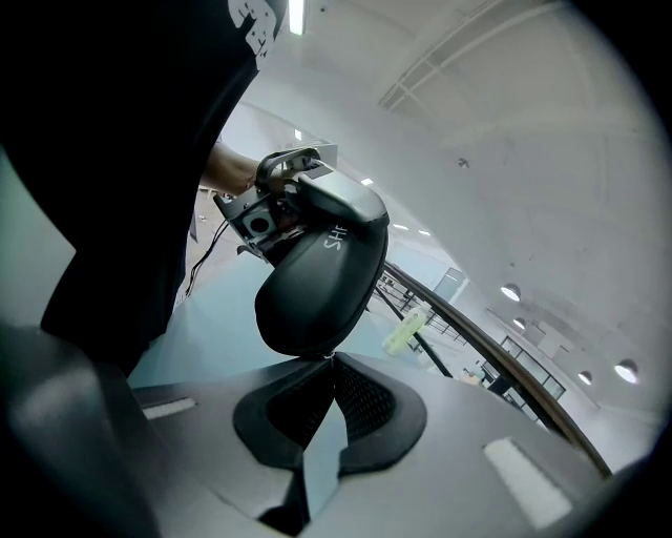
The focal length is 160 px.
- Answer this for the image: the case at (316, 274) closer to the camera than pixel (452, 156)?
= yes
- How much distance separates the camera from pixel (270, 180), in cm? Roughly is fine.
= 14
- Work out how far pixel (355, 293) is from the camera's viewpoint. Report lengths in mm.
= 98
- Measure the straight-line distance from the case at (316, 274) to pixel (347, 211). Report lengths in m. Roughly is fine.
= 0.05
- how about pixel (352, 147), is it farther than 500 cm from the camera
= no
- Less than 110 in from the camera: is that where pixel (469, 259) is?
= no
